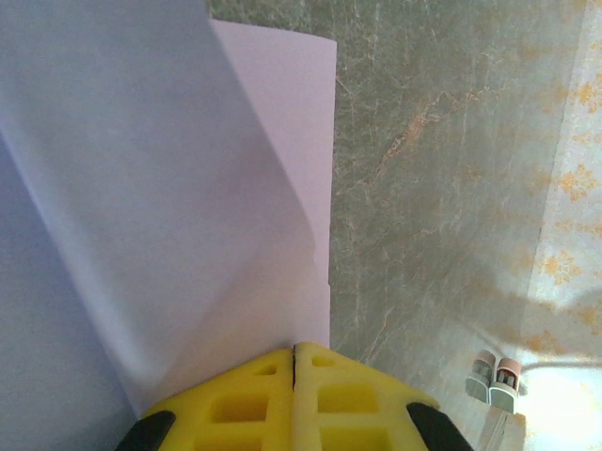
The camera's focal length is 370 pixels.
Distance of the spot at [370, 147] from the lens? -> 11.3 cm, roughly.
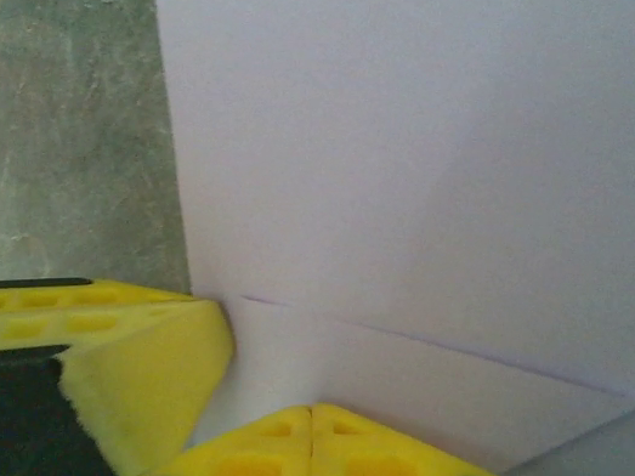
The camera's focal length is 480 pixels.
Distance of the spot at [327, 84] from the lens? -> 8.3 cm, roughly.
